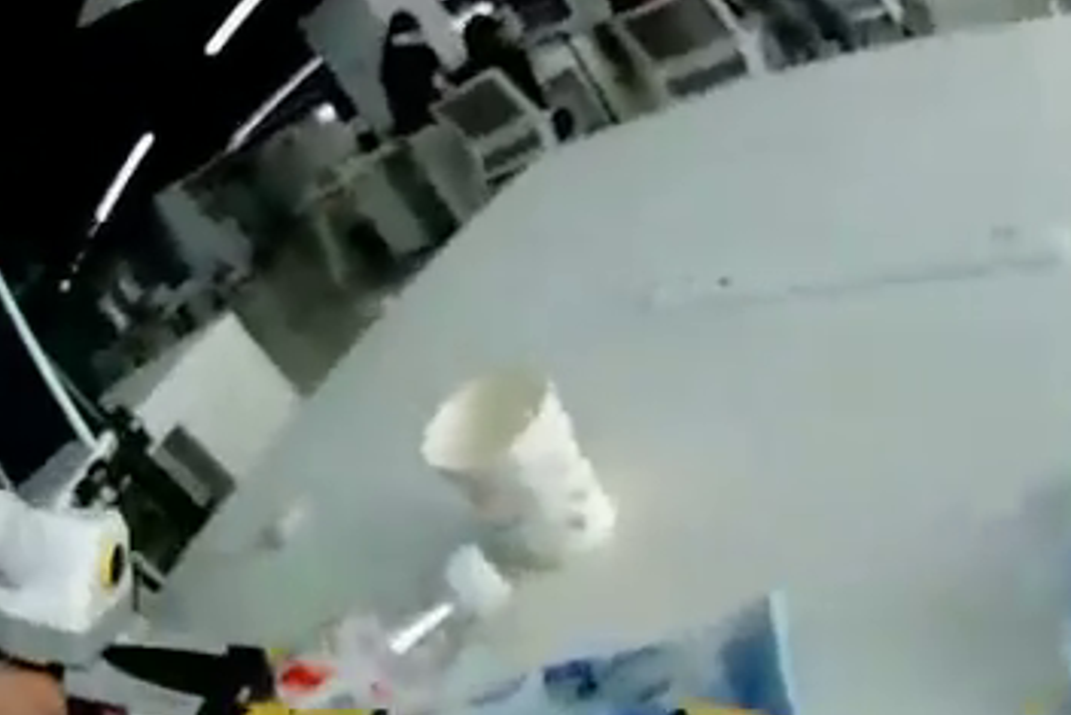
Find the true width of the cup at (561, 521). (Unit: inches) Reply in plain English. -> The true width of the cup at (561, 521) is 2.2 inches.
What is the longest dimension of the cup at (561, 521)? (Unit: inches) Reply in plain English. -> The length of the cup at (561, 521) is about 4.0 inches.
